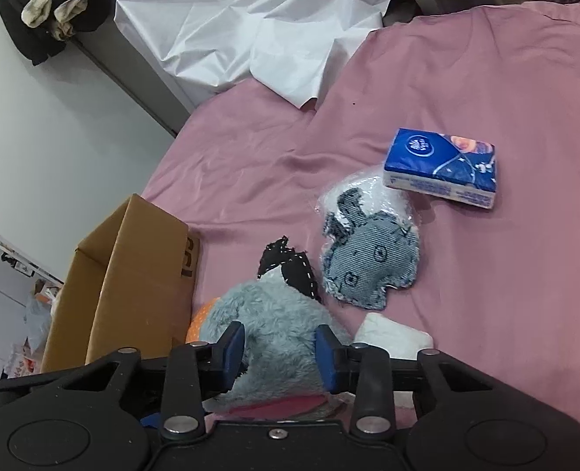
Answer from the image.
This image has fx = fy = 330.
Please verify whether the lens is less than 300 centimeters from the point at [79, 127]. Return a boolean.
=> true
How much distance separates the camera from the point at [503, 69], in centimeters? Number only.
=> 23.1
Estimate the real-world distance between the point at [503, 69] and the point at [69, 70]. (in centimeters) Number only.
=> 165.1
